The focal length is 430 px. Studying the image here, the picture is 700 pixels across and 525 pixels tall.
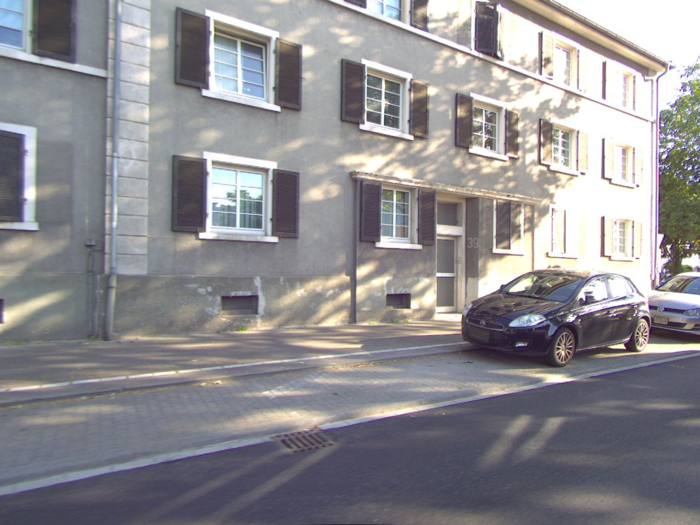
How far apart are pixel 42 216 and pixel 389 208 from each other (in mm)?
7456

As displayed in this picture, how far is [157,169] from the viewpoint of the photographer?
330 inches

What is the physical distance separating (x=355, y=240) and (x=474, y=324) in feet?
13.8

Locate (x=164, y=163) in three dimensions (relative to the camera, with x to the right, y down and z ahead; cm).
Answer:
(-363, -185, 844)

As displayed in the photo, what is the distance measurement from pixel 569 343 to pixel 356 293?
4944 mm

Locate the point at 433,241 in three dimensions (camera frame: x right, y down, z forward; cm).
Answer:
(240, -57, 1235)

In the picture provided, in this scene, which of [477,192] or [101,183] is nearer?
[101,183]

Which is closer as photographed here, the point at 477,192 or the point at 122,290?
the point at 122,290

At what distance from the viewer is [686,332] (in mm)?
10138

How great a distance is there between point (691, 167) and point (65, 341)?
139 ft

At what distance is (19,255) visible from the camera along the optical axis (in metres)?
7.40

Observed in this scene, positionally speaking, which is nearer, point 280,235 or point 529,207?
point 280,235

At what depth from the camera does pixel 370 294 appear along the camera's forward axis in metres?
10.7

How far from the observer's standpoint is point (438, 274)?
12.7 meters

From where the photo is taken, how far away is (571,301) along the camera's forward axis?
7.14 m

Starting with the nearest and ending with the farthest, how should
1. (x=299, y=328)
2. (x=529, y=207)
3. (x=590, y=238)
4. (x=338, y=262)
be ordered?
1. (x=299, y=328)
2. (x=338, y=262)
3. (x=529, y=207)
4. (x=590, y=238)

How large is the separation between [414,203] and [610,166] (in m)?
9.99

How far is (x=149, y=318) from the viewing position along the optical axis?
8261 millimetres

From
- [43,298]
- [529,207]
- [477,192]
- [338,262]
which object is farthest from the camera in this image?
[529,207]

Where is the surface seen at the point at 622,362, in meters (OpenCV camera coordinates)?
(4.57, 1.60, 7.20)

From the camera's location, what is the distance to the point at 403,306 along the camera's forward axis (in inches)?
443

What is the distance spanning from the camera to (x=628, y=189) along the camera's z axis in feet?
56.8

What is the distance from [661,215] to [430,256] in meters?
29.7
